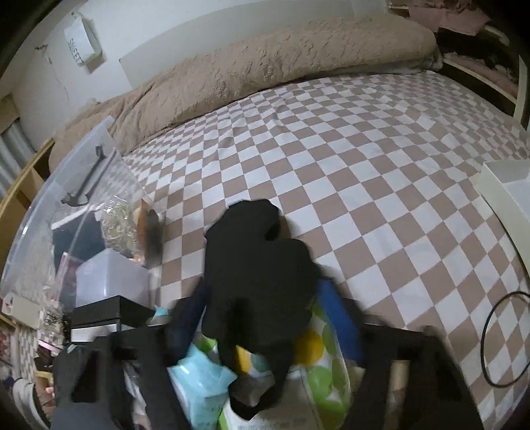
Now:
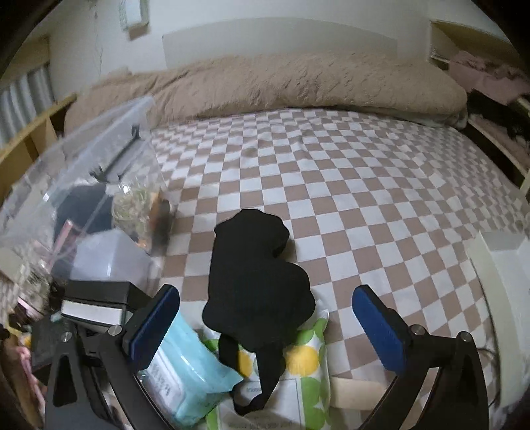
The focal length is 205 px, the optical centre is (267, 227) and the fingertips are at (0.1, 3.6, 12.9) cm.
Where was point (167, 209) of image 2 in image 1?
[156, 219]
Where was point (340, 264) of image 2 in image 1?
[339, 229]
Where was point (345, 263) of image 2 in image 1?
[345, 227]
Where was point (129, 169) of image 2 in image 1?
[100, 188]
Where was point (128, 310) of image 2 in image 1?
[123, 324]
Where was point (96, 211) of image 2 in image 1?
[77, 235]
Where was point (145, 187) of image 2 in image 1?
[126, 202]
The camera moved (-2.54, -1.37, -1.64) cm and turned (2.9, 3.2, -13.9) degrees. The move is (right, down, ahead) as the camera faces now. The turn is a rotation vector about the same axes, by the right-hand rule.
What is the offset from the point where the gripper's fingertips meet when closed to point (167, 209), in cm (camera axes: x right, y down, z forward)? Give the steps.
Match in image 1: (156, 219)
Lens distortion: too large to triangulate
Depth ≈ 27.6 cm
Right of the camera ≈ -14.7 cm
Down from the camera ≈ -2.6 cm
From the fingertips = (right, down, depth) − fingertips = (-14.7, -2.6, 27.6) − (0.1, 3.6, 12.9) = (-14.8, -6.2, 14.7) cm
Would the fingertips close on that exact spot? no
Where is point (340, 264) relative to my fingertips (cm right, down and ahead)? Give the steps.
Match in image 1: (339, 229)
Lens distortion: too large to triangulate
Depth ≈ 22.6 cm
Right of the camera ≈ 8.6 cm
Down from the camera ≈ 4.4 cm
From the fingertips = (right, down, depth) − fingertips = (8.6, 4.4, 22.6) − (0.1, 3.6, 12.9) = (8.5, 0.8, 9.7) cm
Would the fingertips close on that exact spot? no
